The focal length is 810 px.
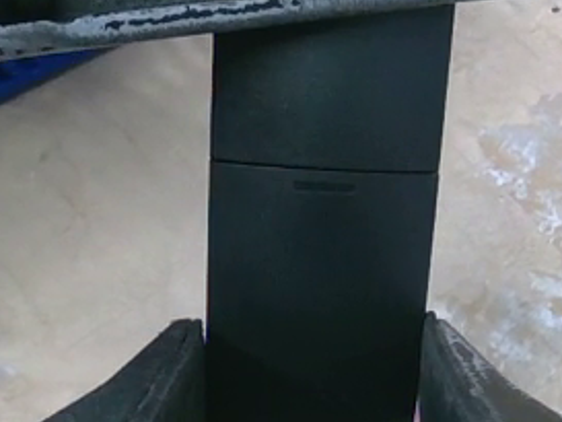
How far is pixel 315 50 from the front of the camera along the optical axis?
0.129 metres

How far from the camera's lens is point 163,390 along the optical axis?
4.22 inches

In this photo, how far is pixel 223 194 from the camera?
134 mm

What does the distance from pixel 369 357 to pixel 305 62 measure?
1.99 inches

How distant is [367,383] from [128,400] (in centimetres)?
5.0

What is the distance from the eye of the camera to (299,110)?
131mm

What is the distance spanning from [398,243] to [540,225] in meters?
0.210

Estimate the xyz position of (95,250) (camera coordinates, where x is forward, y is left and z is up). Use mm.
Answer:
(396, 89, -19)

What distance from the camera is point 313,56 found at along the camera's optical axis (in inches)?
5.08

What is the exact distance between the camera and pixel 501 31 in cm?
37.1

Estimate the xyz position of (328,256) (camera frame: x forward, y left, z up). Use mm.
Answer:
(135, -8, -8)

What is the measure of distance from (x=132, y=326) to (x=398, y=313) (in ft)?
0.829

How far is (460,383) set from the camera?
4.24 inches

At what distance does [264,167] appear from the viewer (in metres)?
0.133

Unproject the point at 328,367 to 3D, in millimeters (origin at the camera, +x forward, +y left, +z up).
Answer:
(138, -8, -27)

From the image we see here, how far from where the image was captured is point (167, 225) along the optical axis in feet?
1.272

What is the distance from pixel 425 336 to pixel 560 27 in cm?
26.8
